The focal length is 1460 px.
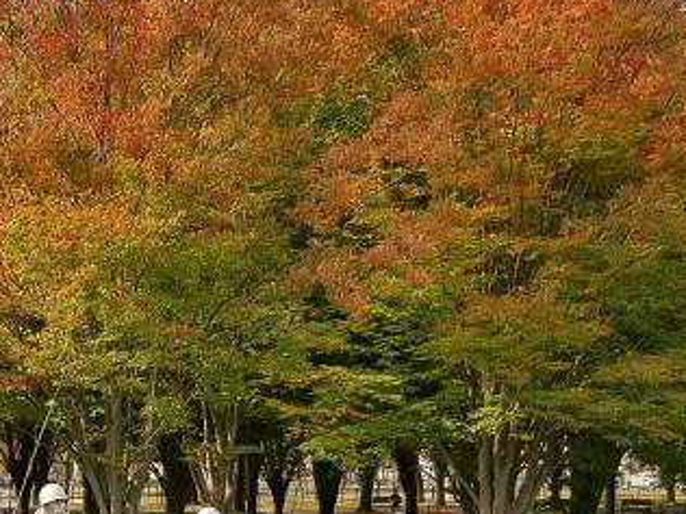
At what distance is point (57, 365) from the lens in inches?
633

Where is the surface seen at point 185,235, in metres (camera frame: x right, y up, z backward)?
(-1.78, 0.24, -16.42)

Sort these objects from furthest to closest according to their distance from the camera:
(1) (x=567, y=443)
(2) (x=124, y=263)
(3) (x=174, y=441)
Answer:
(3) (x=174, y=441)
(1) (x=567, y=443)
(2) (x=124, y=263)

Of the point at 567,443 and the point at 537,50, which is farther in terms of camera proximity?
the point at 567,443

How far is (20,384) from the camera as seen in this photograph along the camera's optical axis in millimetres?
17350

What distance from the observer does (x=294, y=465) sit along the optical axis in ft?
121

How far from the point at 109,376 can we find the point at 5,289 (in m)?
1.56

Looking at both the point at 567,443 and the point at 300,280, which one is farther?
the point at 567,443

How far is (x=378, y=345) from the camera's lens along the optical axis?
1934cm

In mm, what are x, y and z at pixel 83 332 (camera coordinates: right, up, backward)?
(-2946, -862, -16451)

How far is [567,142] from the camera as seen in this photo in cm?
1709

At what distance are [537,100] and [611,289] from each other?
2.41m

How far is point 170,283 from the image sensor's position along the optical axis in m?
16.6

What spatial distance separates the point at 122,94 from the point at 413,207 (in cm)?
426

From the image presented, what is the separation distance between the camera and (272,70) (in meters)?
18.3

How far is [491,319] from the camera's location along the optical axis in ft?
55.0

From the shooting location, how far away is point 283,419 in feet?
70.3

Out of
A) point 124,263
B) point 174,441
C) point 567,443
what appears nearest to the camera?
point 124,263

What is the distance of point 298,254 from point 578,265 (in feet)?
11.5

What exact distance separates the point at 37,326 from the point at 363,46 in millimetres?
5836

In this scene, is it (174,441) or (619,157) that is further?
(174,441)

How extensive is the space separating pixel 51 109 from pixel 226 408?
5.01m

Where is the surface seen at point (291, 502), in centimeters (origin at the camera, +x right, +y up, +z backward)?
(-213, -1027, -6070)
